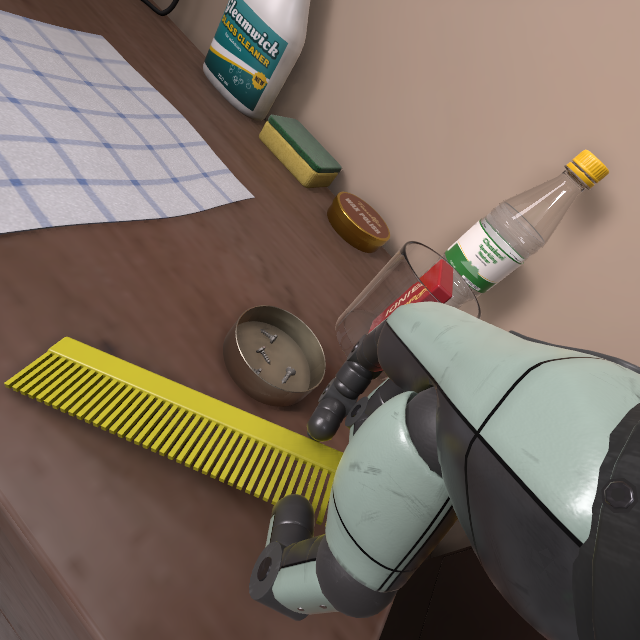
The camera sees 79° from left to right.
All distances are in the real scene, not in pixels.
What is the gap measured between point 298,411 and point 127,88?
35.0 centimetres

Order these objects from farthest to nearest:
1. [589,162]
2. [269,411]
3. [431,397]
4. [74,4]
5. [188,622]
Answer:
[74,4] > [589,162] > [269,411] > [188,622] > [431,397]

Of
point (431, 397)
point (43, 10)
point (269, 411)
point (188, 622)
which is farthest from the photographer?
point (43, 10)

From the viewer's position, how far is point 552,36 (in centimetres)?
37.0

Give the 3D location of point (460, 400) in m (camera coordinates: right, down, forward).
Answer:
(0.027, 0.016, 0.075)

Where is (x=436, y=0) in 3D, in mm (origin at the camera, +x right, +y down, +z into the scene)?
(122, -336, 406)

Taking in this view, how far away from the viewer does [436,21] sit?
1.351ft

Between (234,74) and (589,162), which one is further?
(234,74)

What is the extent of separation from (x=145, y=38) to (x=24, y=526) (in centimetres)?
53.8

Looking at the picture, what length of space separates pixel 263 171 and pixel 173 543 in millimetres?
378

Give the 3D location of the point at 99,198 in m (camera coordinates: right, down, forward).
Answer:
(-0.150, -0.083, 0.262)

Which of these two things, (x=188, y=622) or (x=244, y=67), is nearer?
(x=188, y=622)

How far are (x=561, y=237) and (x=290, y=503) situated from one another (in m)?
0.418

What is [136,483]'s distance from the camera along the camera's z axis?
0.567 feet

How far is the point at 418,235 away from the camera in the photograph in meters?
0.493

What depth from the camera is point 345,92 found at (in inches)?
18.96

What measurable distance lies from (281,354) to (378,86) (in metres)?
0.369

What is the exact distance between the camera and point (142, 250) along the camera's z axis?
0.848ft

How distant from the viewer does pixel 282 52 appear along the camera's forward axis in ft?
1.475

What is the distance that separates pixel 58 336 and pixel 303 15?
1.462ft

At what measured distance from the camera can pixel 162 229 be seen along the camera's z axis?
282 millimetres

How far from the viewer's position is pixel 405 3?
421 millimetres

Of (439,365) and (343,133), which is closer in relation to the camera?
(439,365)
